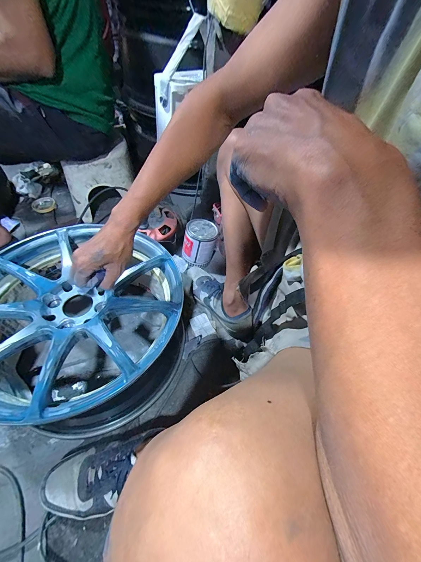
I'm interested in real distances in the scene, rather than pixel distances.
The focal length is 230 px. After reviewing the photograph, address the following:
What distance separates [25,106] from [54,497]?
788 millimetres

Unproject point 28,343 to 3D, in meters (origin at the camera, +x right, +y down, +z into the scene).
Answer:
(-0.316, 0.108, 0.407)

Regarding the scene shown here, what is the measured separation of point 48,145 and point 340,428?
2.687ft

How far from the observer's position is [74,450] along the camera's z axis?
1.514 ft

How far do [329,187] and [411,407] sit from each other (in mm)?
90

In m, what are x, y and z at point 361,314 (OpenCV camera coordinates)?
(0.059, 0.013, 0.091)

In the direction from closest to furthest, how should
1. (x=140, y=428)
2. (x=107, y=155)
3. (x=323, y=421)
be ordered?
1. (x=323, y=421)
2. (x=140, y=428)
3. (x=107, y=155)

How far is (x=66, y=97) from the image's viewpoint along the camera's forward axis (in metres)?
0.57

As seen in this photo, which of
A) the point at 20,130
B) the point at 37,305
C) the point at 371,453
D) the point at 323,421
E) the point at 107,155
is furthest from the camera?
the point at 107,155

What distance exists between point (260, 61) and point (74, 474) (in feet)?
2.15

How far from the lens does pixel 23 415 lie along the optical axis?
333mm

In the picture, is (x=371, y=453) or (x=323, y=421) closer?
(x=371, y=453)

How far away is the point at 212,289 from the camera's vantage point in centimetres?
66.8

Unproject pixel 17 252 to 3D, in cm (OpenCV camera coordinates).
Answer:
(-42.8, -6.4, 51.9)

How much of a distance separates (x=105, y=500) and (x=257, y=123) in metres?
0.57

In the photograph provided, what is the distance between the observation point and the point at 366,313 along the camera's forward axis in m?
0.09

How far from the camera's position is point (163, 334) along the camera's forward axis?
437 millimetres

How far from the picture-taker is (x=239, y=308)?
62.1 centimetres

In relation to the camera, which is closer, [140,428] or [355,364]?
[355,364]

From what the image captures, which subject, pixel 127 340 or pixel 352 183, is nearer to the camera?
pixel 352 183

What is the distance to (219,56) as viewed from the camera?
54.8 centimetres

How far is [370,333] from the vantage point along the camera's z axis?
8.8 centimetres

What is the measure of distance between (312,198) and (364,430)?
3.79 inches
